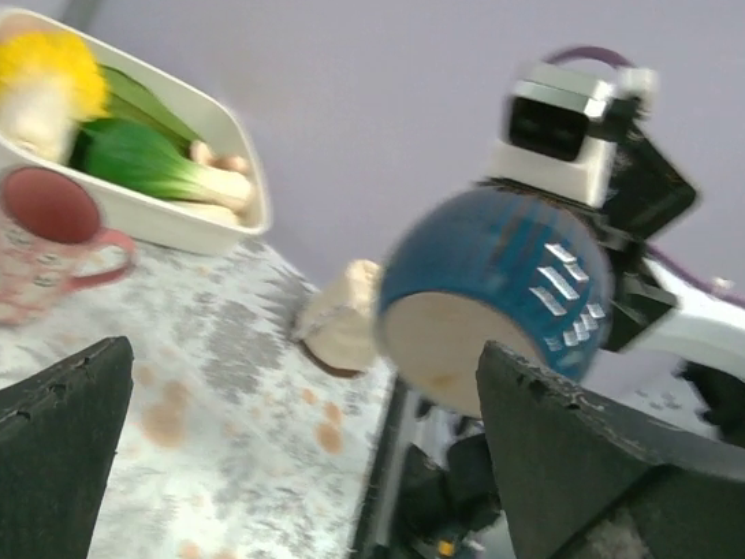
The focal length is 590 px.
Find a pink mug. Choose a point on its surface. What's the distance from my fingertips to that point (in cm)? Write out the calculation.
Where the fingertips would meet: pixel (299, 349), depth ≈ 14.9 cm
Pink mug: pixel (41, 234), depth ≈ 48.1 cm
Ahead = object depth - fingertip depth = 48.1 - 14.9 = 33.2 cm
Right of the fingertips ≈ -21.6 cm
Down from the fingertips ≈ -5.3 cm
Straight-line distance = √(ahead² + right² + down²) = √(33.2² + (-21.6)² + (-5.3)²) = 40.0 cm
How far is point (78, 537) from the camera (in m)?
0.117
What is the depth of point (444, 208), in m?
0.230
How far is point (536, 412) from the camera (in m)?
0.109
